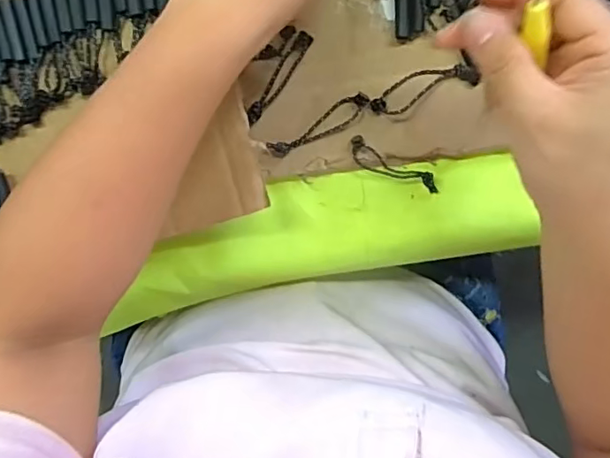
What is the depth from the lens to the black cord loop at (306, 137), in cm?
33.9
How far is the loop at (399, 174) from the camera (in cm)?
34.7
